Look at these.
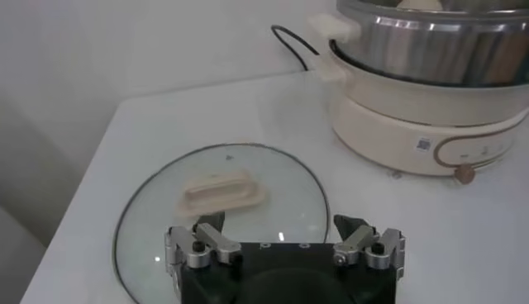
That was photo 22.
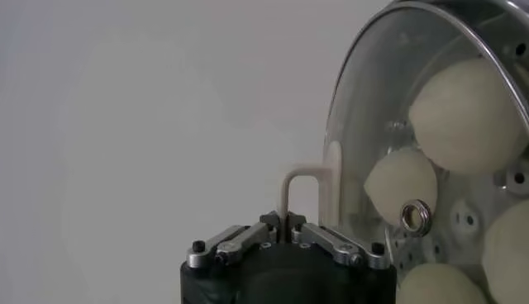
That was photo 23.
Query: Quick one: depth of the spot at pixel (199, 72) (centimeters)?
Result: 46.0cm
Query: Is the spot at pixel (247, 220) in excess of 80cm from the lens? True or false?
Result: False
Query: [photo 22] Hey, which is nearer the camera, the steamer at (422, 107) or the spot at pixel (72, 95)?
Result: The steamer at (422, 107)
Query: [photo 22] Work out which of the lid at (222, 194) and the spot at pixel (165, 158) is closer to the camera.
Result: The lid at (222, 194)
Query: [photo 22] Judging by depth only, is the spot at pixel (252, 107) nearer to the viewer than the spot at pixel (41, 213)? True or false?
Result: True
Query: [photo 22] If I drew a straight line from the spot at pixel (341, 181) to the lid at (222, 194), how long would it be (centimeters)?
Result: 17.5cm
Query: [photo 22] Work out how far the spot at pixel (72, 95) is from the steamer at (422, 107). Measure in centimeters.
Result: 68.0cm
